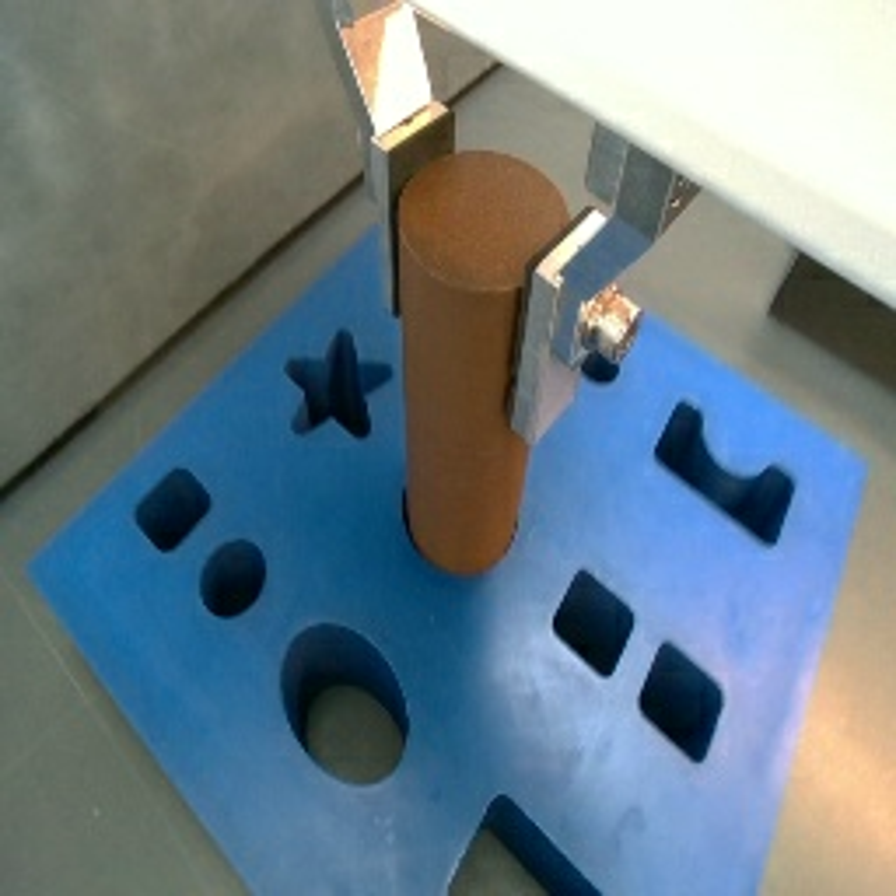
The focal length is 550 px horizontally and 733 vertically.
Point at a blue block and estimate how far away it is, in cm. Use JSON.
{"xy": [621, 698], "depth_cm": 17.4}
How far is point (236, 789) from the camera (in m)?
0.159
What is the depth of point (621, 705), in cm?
17.3
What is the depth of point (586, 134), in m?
0.401
